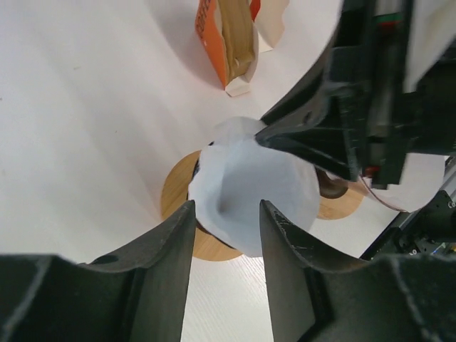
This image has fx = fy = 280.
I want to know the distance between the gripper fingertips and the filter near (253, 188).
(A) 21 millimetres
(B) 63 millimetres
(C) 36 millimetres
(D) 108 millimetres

D

